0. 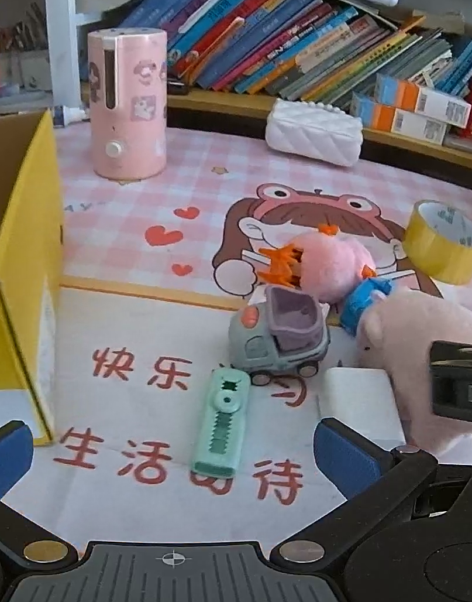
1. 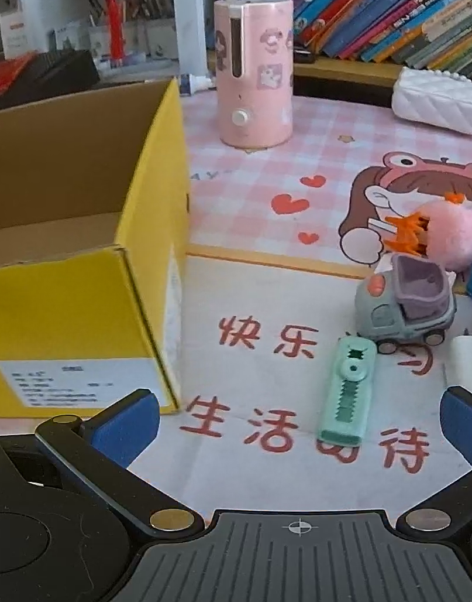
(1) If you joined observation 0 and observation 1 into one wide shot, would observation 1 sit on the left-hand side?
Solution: yes
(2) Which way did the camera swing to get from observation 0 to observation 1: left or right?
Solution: left
